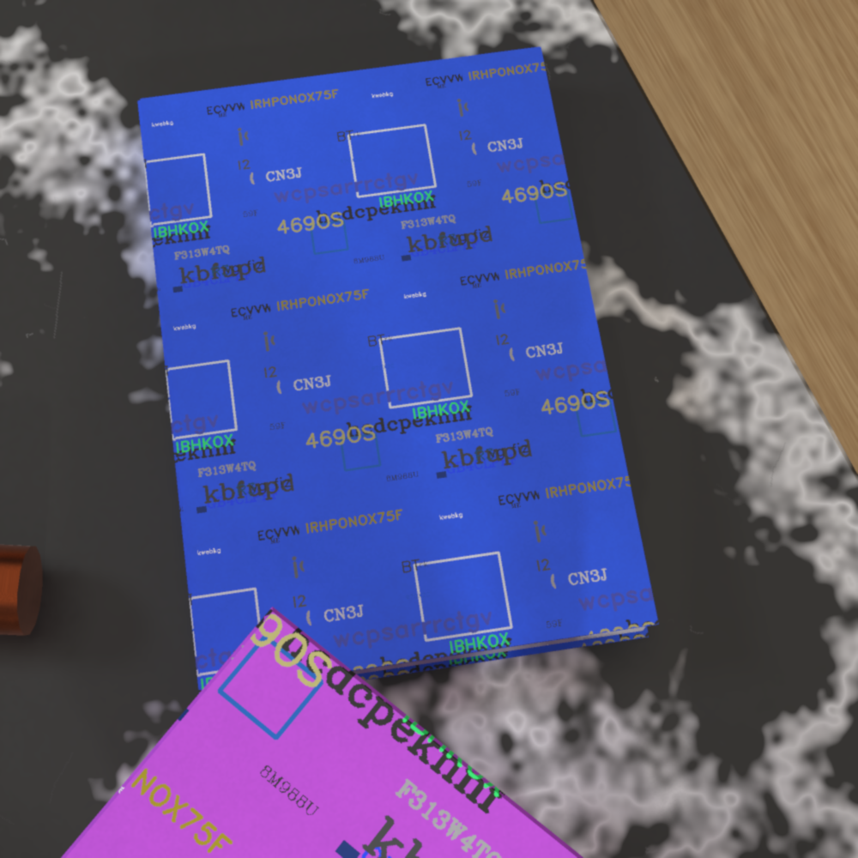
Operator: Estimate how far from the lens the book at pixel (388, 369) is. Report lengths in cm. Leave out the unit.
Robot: 45.9
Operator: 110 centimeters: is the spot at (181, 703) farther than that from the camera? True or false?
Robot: false
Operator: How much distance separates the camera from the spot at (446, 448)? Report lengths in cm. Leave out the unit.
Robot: 45.1
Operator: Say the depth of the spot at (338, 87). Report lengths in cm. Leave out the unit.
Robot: 49.0
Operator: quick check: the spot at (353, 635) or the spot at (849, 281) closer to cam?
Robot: spot at (353, 635)
